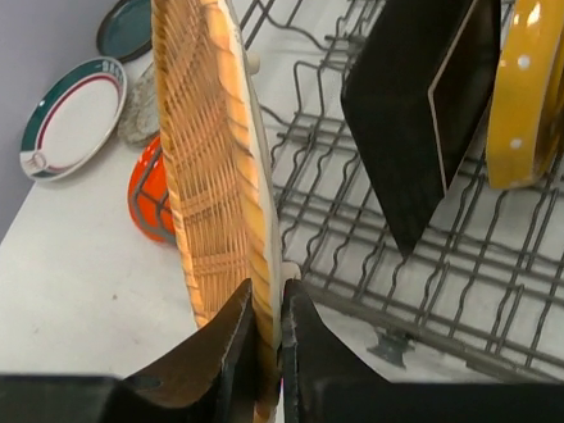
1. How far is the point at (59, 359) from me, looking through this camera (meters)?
approx. 0.562 meters
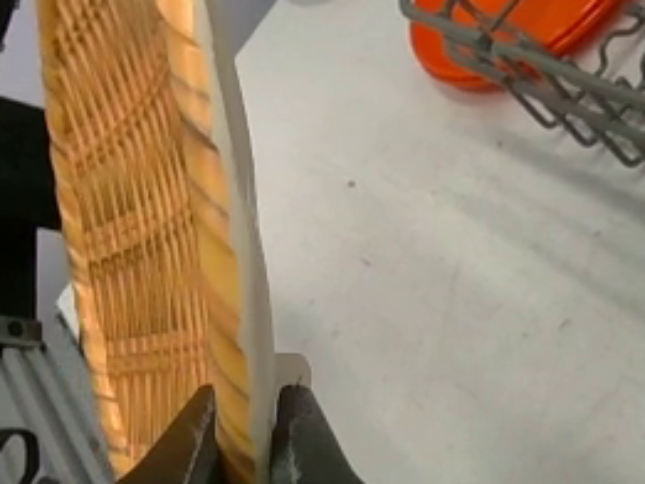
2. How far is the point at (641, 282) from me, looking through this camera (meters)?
approx. 0.401 meters
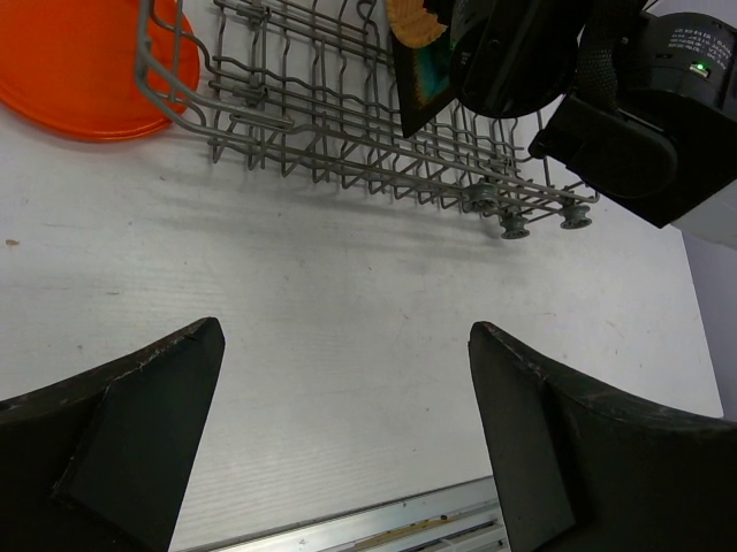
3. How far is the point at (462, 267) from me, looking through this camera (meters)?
approx. 0.472 meters
